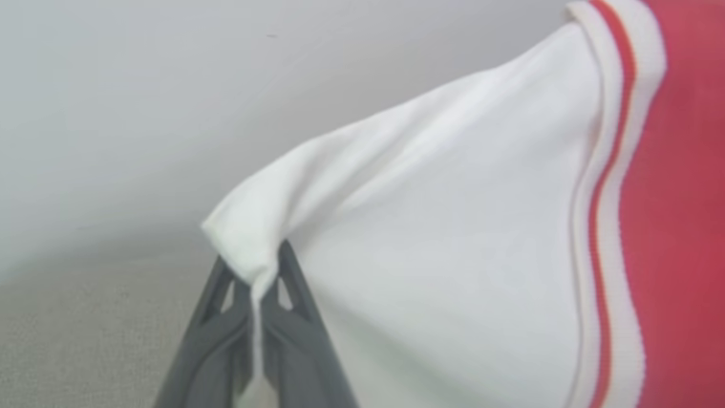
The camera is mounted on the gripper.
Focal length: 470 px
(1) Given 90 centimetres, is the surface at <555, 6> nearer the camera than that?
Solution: Yes
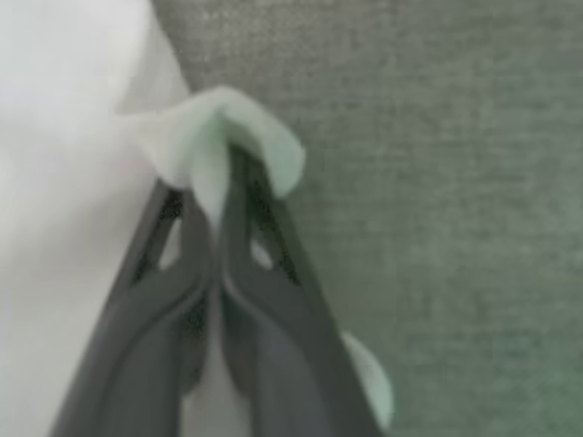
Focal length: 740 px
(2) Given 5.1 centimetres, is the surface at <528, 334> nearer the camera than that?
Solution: No
